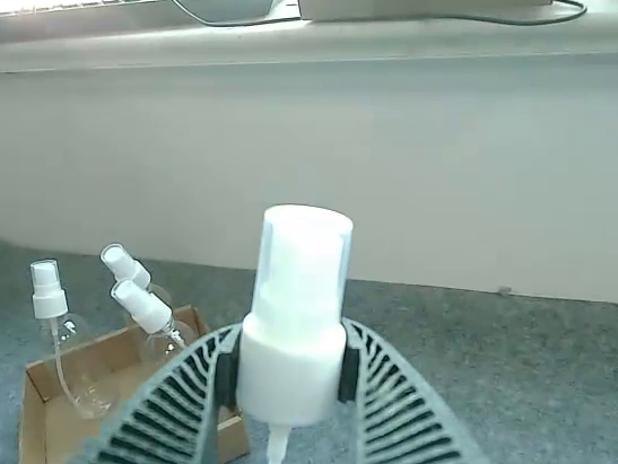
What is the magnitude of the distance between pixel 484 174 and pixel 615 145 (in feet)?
0.330

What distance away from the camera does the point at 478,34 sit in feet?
1.169

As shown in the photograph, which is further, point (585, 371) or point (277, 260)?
point (585, 371)

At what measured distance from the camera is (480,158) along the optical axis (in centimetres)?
44.3

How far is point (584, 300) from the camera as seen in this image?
486 mm

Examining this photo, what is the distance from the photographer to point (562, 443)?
366mm

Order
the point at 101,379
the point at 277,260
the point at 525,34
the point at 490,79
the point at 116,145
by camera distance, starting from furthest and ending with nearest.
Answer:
the point at 116,145, the point at 101,379, the point at 490,79, the point at 525,34, the point at 277,260

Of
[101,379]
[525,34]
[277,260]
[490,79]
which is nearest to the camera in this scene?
[277,260]

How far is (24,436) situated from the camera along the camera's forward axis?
0.386 meters

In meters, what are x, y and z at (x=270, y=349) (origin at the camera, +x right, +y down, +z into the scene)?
(-0.008, 0.025, 0.108)

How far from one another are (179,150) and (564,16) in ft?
1.218

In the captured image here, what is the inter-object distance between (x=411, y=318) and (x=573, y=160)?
199 millimetres

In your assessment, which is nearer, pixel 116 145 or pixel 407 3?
pixel 407 3

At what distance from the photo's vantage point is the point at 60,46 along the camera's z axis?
0.480 metres

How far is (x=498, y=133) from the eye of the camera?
1.401 ft

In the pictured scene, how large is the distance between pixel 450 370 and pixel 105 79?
434 millimetres

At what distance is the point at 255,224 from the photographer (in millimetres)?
561

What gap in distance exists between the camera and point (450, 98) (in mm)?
423

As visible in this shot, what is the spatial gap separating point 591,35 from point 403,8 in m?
0.126

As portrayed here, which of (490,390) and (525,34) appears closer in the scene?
(525,34)

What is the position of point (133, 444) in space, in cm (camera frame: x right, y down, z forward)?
(-2.8, 3.4, 8.2)

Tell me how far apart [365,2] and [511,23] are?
10.2 cm

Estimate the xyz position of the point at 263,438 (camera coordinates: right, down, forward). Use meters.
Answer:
(-0.036, 0.164, 0.402)
